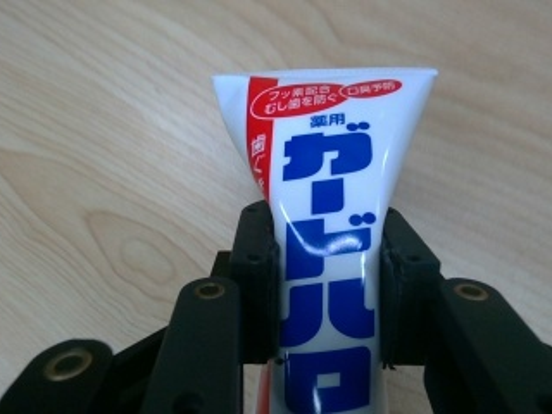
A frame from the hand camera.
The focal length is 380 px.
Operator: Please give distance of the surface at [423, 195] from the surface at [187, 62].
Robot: 11.3 centimetres.
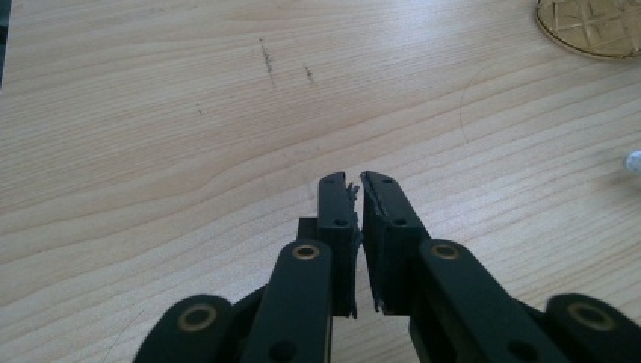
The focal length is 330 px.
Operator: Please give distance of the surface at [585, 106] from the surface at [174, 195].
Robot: 20.9 centimetres.
